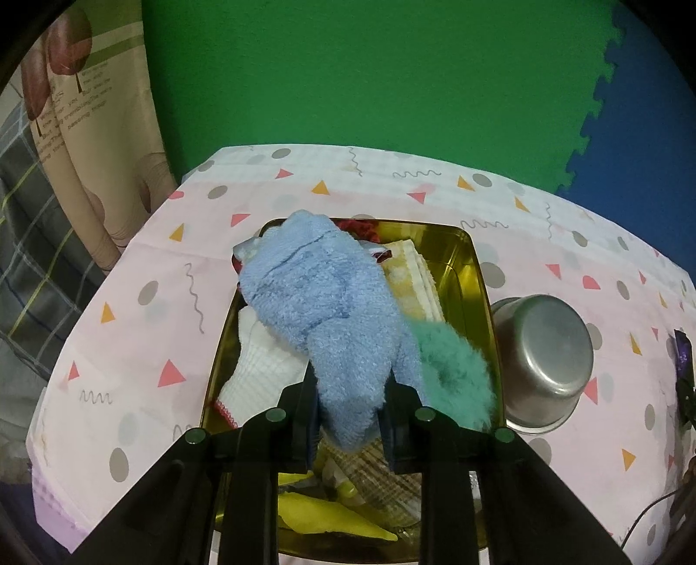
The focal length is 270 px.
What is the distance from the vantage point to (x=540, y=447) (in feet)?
0.472

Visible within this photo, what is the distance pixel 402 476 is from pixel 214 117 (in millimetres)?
579

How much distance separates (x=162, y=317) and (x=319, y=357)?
20.4 cm

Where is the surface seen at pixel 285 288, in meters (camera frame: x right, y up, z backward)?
(-0.028, 0.003, -0.122)

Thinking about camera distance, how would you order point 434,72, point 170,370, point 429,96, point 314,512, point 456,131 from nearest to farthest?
point 314,512, point 170,370, point 434,72, point 429,96, point 456,131

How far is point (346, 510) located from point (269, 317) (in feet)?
0.352

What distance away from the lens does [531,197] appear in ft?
1.017

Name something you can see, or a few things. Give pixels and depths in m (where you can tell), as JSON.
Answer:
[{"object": "gold metal tray", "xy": [471, 270], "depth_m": 0.191}, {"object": "white waffle cloth", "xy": [260, 370], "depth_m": 0.141}, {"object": "steel bowl", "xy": [543, 356], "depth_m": 0.147}, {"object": "yellow-and-white folded cloth", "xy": [413, 278], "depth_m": 0.194}, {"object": "fluffy light-blue towel", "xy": [322, 299], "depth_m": 0.118}, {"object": "curtain", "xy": [87, 152]}]

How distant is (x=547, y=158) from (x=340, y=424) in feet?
1.500

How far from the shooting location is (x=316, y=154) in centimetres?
37.0

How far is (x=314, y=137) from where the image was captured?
15.26 inches

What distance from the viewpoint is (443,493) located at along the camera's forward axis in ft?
0.153

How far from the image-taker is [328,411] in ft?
0.314

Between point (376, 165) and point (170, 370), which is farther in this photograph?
point (376, 165)

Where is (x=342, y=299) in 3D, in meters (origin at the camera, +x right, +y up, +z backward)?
(-0.002, -0.002, -0.118)

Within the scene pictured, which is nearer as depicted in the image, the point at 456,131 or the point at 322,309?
the point at 322,309

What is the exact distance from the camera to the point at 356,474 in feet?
0.395

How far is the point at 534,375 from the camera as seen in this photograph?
143 millimetres
